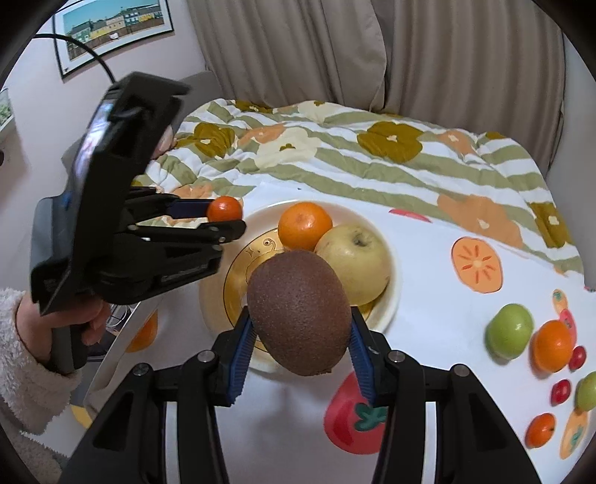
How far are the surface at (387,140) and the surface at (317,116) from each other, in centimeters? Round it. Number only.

45

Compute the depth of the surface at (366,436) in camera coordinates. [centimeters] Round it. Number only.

14

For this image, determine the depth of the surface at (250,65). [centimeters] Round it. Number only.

103

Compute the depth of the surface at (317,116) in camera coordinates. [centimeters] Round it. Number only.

99

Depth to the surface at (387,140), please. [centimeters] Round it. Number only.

73

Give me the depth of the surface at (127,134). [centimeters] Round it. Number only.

6

